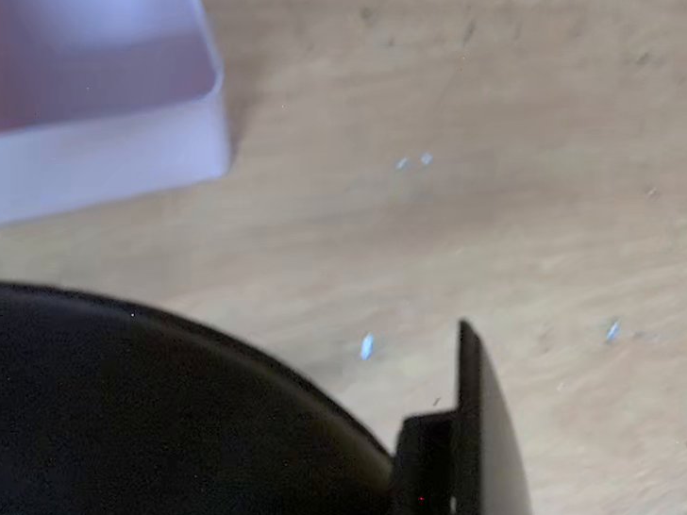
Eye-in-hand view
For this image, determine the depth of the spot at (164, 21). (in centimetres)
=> Roughly 27 centimetres
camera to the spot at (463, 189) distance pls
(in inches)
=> Roughly 11 inches
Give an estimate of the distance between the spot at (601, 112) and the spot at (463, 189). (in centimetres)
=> Roughly 8 centimetres
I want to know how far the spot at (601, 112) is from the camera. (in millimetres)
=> Roughly 298 millimetres
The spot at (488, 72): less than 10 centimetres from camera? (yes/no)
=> No
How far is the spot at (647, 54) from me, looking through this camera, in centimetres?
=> Roughly 31 centimetres
